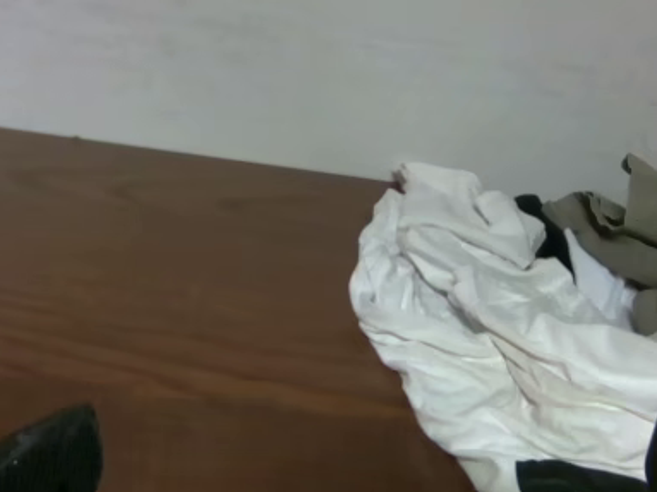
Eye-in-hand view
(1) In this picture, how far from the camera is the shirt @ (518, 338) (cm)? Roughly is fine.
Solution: about 34 centimetres
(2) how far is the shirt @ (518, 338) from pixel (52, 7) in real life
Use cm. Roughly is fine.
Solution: about 53 centimetres
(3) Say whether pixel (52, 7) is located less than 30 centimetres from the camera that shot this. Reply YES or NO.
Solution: NO
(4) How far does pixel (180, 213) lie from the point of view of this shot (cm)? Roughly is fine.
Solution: about 51 centimetres
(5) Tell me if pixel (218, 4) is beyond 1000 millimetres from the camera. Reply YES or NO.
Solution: NO
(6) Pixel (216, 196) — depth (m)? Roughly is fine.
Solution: about 0.54 metres
